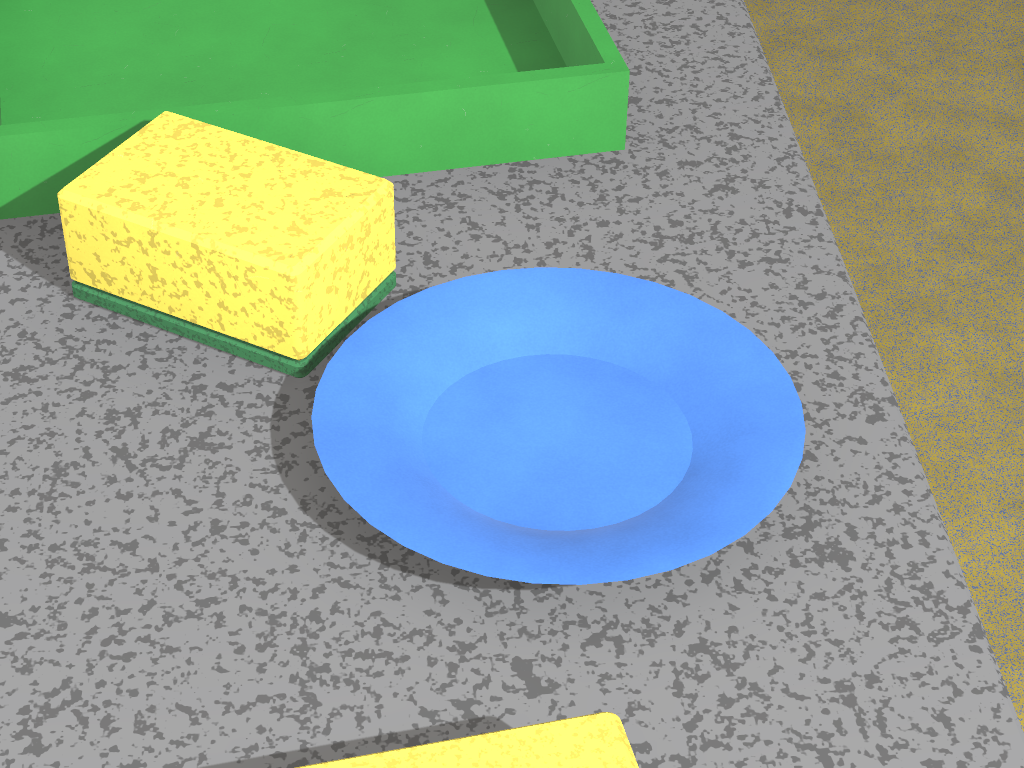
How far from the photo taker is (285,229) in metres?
0.563

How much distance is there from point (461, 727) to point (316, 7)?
0.372m

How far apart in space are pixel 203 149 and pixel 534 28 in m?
0.189

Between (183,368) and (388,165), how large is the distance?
12.3 centimetres

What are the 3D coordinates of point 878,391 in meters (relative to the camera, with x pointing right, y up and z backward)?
(0.111, -0.002, -0.573)

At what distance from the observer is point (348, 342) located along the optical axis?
0.564 meters

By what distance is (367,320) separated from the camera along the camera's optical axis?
59.7 centimetres

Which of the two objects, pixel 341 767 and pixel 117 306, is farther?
pixel 117 306

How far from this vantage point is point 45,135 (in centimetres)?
62.1

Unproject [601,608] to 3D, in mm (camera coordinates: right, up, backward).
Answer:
(24, -59, -500)

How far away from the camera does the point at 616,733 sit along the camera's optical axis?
0.427 metres

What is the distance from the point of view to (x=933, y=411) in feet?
6.166

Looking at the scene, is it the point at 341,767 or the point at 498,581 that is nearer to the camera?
the point at 341,767

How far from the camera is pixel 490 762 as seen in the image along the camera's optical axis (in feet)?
1.379

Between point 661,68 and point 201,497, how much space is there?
0.931ft

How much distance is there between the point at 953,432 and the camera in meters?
1.855

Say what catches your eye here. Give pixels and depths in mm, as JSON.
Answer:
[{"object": "plate", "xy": [558, 426], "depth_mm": 552}]

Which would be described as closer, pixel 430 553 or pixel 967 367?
pixel 430 553
